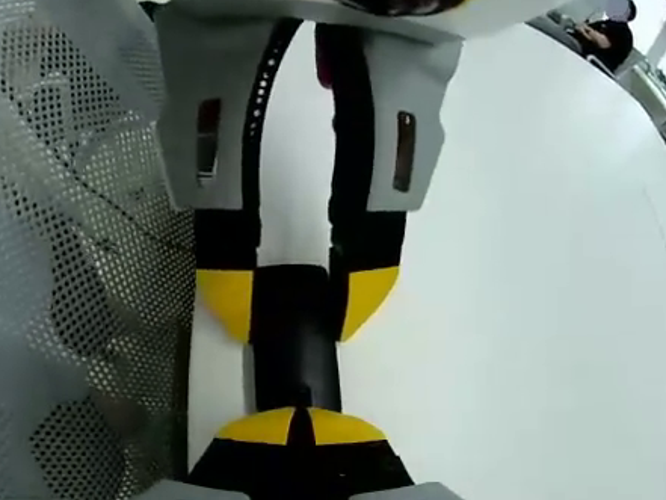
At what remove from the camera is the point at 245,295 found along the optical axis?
11.8 cm

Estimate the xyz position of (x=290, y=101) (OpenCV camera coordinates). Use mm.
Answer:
(-30, -115, 227)

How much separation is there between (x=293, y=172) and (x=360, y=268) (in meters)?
0.100

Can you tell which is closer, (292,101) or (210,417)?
(210,417)

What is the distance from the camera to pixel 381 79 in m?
0.084

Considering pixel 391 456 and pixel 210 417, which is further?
pixel 210 417

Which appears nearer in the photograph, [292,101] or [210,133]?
[210,133]

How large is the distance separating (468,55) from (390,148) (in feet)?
1.159

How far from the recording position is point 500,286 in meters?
0.186

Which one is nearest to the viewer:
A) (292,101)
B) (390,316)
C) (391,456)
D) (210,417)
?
(391,456)

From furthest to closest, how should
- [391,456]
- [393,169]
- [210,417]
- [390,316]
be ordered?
1. [390,316]
2. [210,417]
3. [393,169]
4. [391,456]

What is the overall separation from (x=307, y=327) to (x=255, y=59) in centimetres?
11.1

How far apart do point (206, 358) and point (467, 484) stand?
160 millimetres

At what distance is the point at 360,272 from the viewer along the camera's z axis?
0.401ft

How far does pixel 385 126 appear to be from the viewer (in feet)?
0.306

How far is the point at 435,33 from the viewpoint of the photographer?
0.233 ft

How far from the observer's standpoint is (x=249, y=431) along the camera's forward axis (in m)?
0.084

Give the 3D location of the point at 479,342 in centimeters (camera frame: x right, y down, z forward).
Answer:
(8.7, 5.2, 16.8)

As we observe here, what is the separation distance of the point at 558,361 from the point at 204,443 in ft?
0.733

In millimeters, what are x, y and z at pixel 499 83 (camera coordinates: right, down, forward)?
(203, -198, 305)

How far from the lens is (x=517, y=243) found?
0.203m

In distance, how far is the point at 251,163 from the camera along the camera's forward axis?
0.313 feet

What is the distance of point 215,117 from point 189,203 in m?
0.029
